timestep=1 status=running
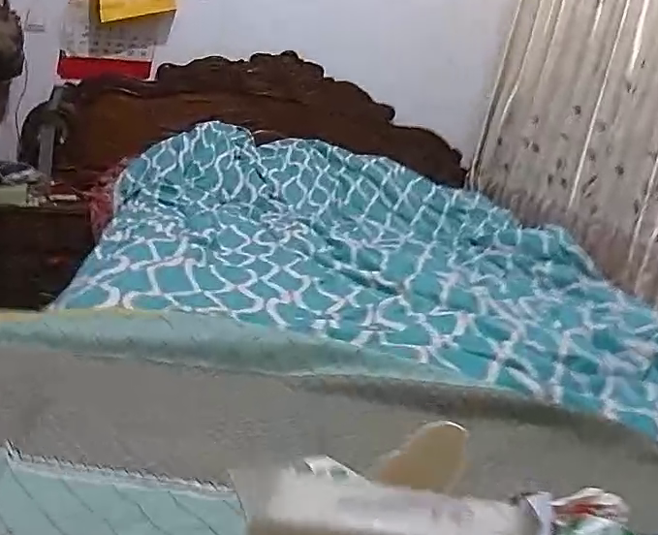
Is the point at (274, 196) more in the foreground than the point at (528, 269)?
nope
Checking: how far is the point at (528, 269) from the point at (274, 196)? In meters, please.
Best guess: 0.84 m.
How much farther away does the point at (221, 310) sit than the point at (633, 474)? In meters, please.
by 0.30 m
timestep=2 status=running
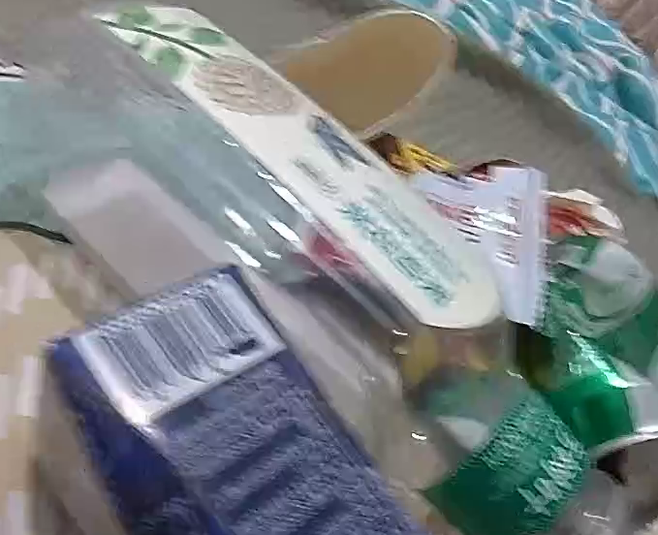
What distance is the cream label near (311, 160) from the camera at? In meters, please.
Somewhere near 0.14 m.
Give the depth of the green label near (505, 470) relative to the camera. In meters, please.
0.13 m.
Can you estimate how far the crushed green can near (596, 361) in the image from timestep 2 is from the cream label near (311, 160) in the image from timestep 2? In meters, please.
I get 0.10 m.
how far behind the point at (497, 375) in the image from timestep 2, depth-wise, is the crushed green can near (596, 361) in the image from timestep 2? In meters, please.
The crushed green can near (596, 361) in the image from timestep 2 is 0.03 m farther back.
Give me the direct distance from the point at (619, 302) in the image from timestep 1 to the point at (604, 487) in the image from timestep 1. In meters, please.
Roughly 0.94 m.
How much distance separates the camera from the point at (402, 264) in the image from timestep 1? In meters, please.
It's about 1.42 m away.
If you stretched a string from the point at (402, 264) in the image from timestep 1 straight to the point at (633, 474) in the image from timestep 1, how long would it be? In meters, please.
About 0.92 m apart.
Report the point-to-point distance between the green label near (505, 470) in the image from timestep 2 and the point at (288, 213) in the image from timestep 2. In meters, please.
Looks like 0.08 m.
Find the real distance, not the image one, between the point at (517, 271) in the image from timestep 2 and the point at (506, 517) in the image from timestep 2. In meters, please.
0.09 m or so.
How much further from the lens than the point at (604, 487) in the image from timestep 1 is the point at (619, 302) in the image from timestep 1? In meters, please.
Estimated 0.82 m.
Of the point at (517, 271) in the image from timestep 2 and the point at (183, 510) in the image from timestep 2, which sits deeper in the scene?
The point at (517, 271) in the image from timestep 2 is further away.
